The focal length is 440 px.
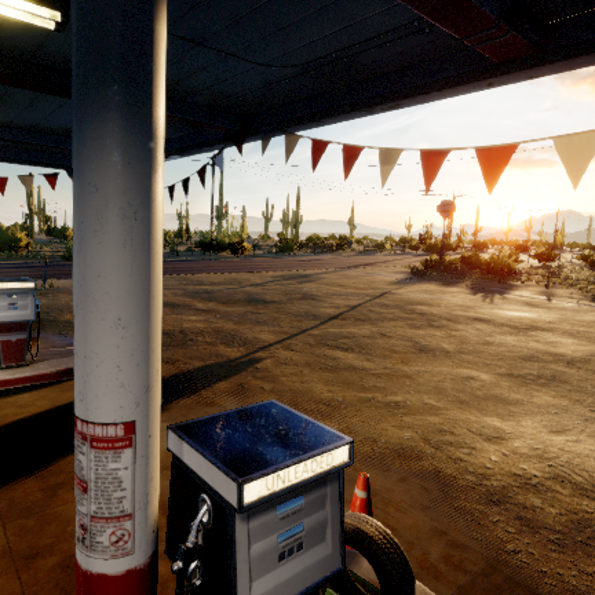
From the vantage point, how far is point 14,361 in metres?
7.46

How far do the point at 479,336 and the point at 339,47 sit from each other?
416 inches

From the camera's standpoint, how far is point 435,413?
7.24 metres

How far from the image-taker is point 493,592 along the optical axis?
11.8 feet

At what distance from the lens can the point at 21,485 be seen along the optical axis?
447 centimetres

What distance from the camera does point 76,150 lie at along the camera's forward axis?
127 cm

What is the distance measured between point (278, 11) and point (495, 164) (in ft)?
6.43

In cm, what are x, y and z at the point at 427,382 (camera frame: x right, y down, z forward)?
(248, 163, 869)

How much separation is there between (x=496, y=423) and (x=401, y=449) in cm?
195

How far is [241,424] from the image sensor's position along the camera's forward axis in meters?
2.27

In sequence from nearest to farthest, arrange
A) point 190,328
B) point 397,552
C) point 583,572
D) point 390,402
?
1. point 397,552
2. point 583,572
3. point 390,402
4. point 190,328

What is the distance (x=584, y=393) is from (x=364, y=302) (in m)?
8.90

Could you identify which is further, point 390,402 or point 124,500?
point 390,402

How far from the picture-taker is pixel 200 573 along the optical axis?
199 cm

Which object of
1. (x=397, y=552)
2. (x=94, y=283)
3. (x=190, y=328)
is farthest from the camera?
(x=190, y=328)

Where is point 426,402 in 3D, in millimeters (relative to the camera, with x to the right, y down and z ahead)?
(2170, 1792, 7695)

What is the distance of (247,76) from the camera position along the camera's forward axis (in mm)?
4433

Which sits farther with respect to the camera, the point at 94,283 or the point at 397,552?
the point at 397,552

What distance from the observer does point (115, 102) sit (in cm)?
123

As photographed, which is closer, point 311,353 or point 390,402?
point 390,402

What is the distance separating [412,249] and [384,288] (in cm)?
3785

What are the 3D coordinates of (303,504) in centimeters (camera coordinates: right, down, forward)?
(2, 98, 210)

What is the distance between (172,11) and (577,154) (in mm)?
3003
